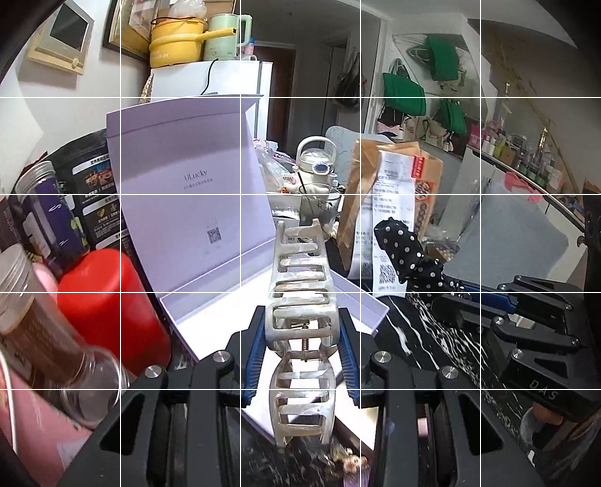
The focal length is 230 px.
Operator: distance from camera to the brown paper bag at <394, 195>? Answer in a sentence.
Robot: In this image, the depth of the brown paper bag at <394, 195> is roughly 35.4 cm.
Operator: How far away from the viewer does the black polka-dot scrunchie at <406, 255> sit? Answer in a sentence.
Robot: The depth of the black polka-dot scrunchie at <406, 255> is 13.3 cm.
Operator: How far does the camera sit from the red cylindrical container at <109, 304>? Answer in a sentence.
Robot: The range from the camera to the red cylindrical container at <109, 304> is 14.6 cm.
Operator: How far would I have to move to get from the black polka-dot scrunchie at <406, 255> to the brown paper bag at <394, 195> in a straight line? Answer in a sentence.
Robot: The vector from the black polka-dot scrunchie at <406, 255> to the brown paper bag at <394, 195> has a length of 26.0 cm.
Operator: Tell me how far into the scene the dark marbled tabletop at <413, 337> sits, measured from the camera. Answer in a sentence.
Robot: Judging by eye, the dark marbled tabletop at <413, 337> is 32.2 cm from the camera.
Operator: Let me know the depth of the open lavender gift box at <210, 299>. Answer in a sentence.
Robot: The range from the camera to the open lavender gift box at <210, 299> is 33.5 cm.
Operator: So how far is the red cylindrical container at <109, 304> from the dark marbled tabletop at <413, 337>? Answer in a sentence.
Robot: In the real scene, the red cylindrical container at <109, 304> and the dark marbled tabletop at <413, 337> are separated by 40.0 cm, point to point.
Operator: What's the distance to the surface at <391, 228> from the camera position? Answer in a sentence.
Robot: Relative to the camera, the surface at <391, 228> sits at a depth of 13.6 cm.
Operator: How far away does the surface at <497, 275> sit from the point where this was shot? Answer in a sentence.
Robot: The picture puts the surface at <497, 275> at a depth of 64.3 cm.
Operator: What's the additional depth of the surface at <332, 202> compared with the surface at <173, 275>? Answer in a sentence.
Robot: The difference in camera distance, the surface at <332, 202> minus the surface at <173, 275>, is 24.2 cm.
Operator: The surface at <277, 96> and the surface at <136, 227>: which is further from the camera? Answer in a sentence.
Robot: Of the two, the surface at <277, 96> and the surface at <136, 227>, the farther is the surface at <277, 96>.
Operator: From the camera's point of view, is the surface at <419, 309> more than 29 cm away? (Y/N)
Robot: Y
